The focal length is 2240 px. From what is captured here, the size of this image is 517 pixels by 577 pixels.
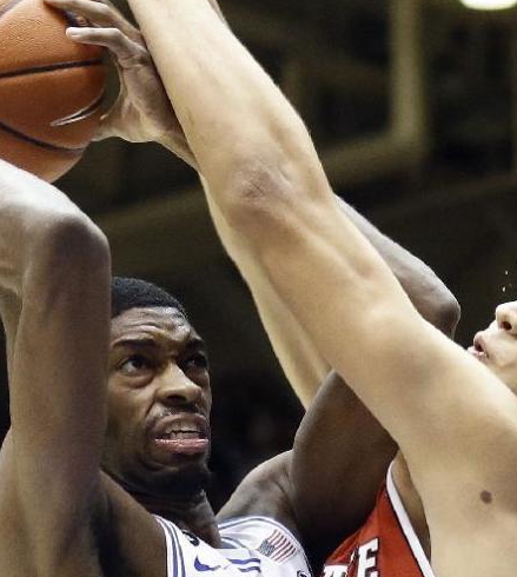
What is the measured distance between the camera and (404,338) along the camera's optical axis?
318cm

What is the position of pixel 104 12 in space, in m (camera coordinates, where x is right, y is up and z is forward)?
(-0.25, 0.45, 3.69)

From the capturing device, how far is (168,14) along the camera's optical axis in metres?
3.41

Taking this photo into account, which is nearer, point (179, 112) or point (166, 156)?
point (179, 112)

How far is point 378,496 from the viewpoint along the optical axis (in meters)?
3.71

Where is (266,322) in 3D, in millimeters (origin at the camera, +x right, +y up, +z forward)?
(15, -62, 4126)

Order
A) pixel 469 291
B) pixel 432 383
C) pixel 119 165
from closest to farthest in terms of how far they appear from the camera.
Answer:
1. pixel 432 383
2. pixel 469 291
3. pixel 119 165

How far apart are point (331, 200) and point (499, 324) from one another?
0.46 m

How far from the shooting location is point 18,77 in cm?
365

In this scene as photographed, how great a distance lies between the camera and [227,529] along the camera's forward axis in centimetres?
387

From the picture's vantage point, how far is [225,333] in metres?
19.9

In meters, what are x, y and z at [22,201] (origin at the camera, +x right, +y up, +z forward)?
(-0.35, 0.13, 3.39)

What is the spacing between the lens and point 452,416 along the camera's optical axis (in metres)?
3.17

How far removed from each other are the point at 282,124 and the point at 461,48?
1351cm

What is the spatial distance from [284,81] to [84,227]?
1269 centimetres

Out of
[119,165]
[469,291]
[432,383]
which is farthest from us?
[119,165]

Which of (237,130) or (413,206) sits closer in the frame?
(237,130)

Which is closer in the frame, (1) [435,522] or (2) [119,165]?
(1) [435,522]

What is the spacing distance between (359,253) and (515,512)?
44cm

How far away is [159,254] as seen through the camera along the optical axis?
1694 centimetres

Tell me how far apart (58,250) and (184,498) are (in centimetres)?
62

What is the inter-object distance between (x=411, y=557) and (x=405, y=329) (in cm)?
39

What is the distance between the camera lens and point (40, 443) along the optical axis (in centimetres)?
329
